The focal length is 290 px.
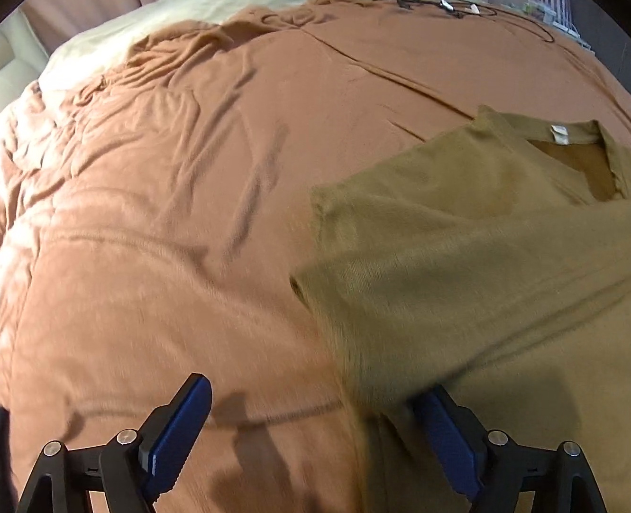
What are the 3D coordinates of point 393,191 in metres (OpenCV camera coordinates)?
(0.044, -0.037, 0.159)

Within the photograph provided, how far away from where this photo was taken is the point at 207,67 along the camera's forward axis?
31.4 cm

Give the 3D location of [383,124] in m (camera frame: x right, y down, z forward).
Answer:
(0.054, -0.107, 0.213)

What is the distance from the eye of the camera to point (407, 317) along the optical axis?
97 millimetres

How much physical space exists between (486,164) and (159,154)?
0.280 m

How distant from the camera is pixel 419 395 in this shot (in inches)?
3.54

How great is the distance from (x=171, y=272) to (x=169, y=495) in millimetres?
126

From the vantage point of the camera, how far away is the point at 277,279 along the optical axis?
0.484 feet

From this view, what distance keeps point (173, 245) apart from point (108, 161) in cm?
21.6

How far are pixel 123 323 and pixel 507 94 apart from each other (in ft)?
1.319

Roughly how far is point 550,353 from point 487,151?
0.448ft

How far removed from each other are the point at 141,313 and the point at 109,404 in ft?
0.193

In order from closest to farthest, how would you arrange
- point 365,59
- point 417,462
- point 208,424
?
point 417,462, point 208,424, point 365,59

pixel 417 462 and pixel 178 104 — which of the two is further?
pixel 178 104

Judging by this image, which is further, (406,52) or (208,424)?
(406,52)

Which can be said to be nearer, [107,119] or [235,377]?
[235,377]

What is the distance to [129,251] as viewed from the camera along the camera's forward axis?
179 millimetres

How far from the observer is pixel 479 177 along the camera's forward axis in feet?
0.525

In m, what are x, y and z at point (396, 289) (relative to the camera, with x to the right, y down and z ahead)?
(0.029, 0.011, 0.100)

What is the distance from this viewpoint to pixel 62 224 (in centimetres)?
23.0

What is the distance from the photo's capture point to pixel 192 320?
5.58 inches

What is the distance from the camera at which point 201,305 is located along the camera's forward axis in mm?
146

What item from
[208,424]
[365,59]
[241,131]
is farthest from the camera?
[365,59]
